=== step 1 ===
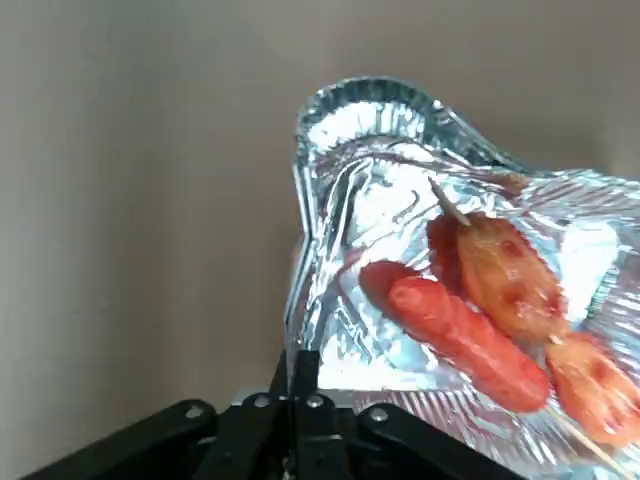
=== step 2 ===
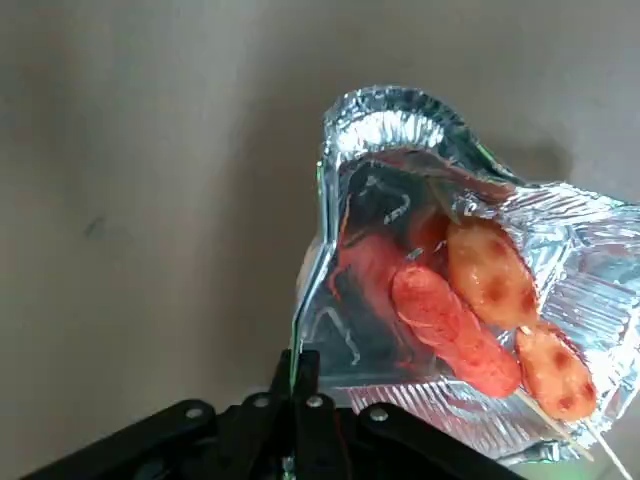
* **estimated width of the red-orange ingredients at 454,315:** 0.02 m
